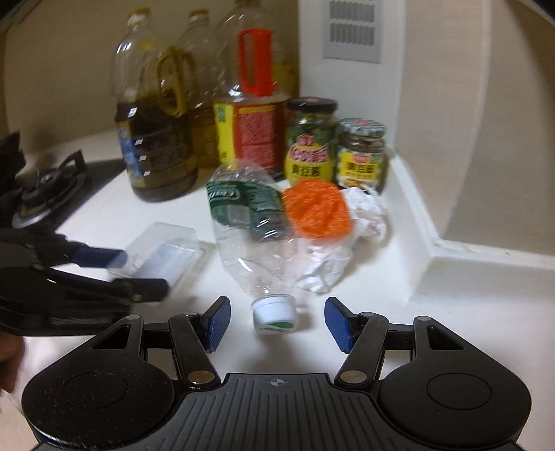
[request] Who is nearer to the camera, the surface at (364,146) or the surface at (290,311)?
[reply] the surface at (290,311)
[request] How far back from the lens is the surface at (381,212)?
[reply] 236 mm
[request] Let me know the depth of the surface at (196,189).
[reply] 370 mm
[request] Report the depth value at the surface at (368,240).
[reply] 263 mm
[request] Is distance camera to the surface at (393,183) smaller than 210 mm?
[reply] no
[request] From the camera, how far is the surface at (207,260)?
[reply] 252 mm
